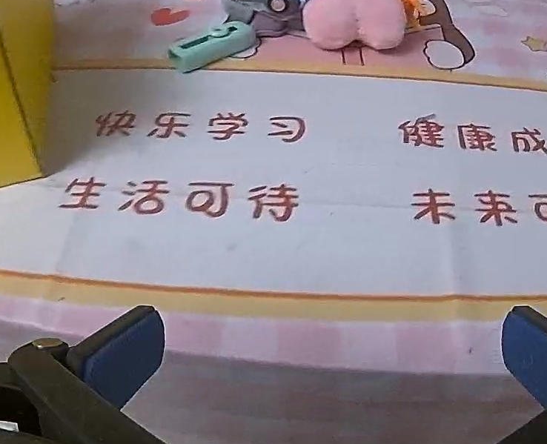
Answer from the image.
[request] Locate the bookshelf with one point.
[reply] not found
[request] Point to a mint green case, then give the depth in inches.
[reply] column 213, row 44, 15.3 inches
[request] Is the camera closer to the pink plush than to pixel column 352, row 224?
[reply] no
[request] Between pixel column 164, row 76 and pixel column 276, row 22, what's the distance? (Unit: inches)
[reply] 4.0 inches
